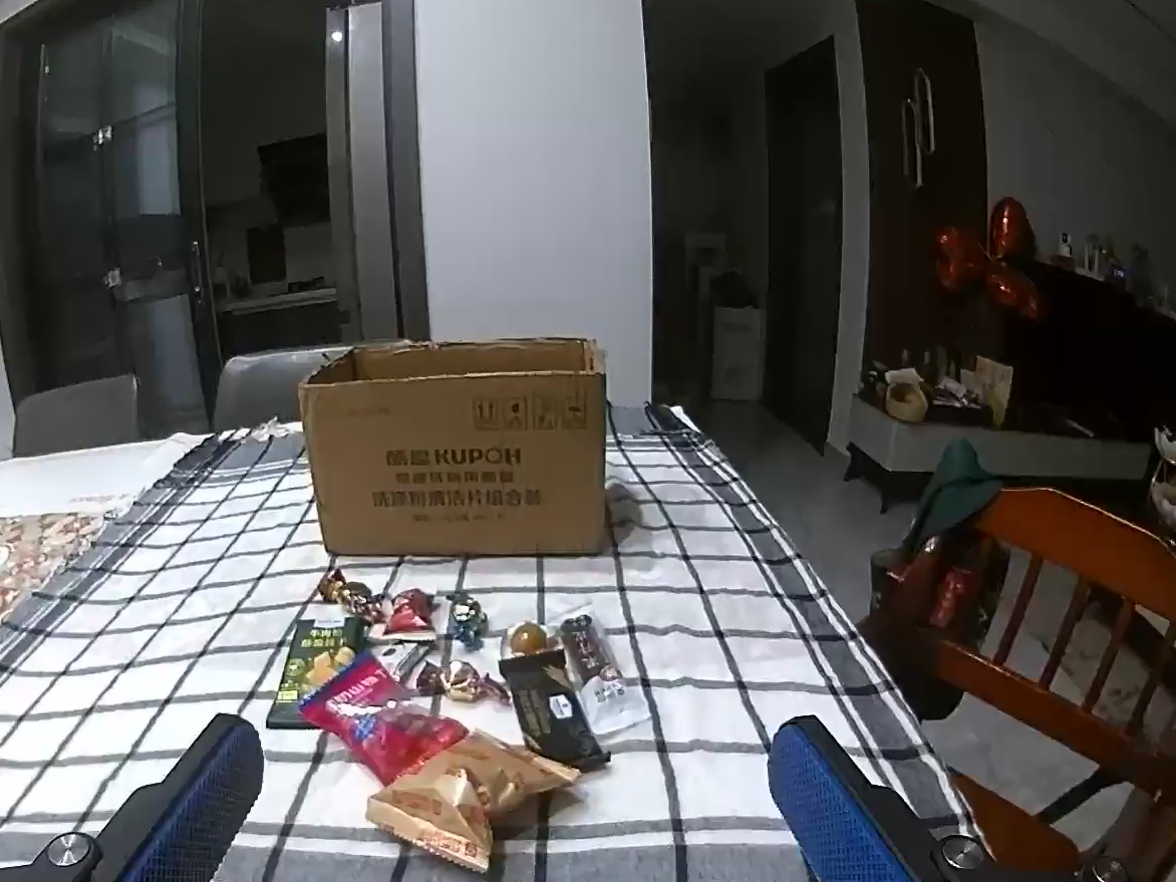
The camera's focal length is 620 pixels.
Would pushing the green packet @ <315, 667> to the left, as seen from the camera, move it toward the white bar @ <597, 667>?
No.
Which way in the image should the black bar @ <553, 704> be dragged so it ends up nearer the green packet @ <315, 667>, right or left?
Left.
